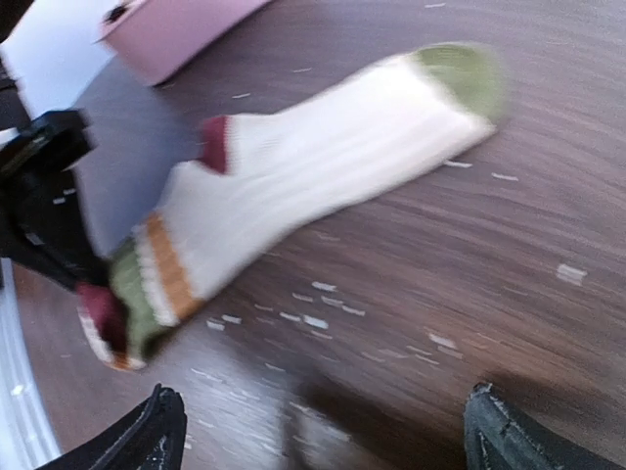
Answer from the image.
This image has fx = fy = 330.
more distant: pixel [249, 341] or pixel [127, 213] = Pixel [127, 213]
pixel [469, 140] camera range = 13.9cm
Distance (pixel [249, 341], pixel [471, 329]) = 9.1cm
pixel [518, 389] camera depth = 9.0cm
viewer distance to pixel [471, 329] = 10.6cm
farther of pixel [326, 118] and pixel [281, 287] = Pixel [326, 118]
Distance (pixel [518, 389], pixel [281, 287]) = 10.4cm
